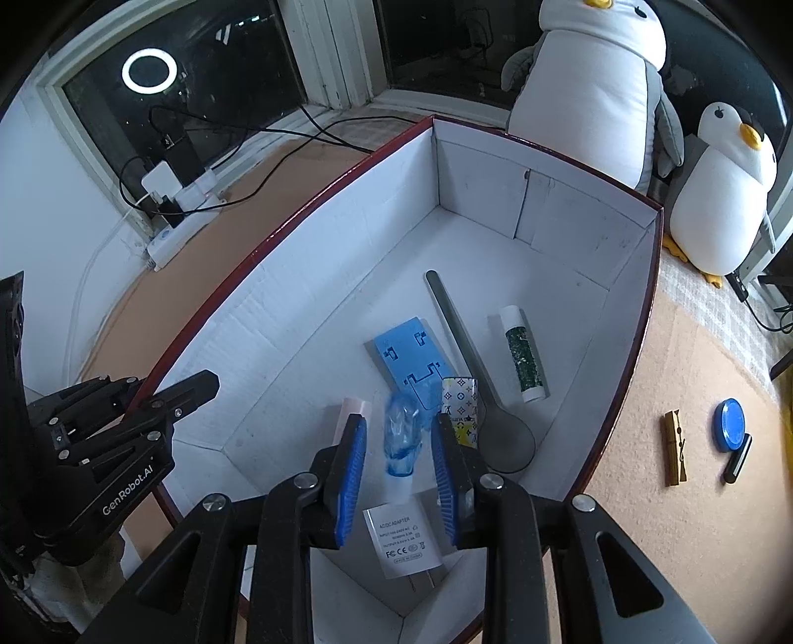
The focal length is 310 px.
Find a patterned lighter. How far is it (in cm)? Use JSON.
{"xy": [461, 402], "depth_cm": 18.5}
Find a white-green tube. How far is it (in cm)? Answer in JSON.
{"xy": [521, 357], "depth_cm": 19.3}
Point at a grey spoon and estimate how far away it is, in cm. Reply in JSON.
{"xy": [505, 439], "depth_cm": 18.0}
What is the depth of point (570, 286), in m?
0.228
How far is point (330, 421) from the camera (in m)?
0.205
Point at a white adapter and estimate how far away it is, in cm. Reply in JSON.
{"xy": [402, 540], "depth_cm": 14.6}
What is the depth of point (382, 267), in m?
0.256
